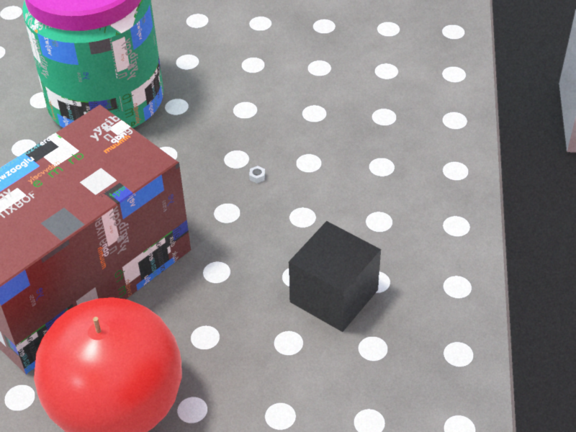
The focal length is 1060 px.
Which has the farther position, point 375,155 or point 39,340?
point 375,155

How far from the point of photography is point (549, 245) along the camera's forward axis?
1805mm

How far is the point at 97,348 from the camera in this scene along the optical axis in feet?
1.705

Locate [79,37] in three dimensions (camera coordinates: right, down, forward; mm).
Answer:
(-127, -109, 651)

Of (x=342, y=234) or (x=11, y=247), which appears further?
(x=342, y=234)

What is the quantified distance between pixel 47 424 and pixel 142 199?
131 mm

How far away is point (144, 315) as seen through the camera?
21.32 inches

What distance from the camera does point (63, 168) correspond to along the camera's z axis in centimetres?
58.9

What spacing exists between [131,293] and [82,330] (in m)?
0.100

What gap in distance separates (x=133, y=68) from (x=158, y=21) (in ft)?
0.420

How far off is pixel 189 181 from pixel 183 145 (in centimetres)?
3.5

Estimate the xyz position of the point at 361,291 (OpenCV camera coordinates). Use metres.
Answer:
(0.041, 0.043, 0.602)

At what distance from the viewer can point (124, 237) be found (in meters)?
0.592

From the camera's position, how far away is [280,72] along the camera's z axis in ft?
2.487

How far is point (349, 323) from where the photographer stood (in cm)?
61.0

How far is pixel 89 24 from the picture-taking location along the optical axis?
2.119ft

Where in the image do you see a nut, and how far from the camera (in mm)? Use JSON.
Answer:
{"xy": [257, 171], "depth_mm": 690}

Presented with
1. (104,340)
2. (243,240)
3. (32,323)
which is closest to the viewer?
(104,340)
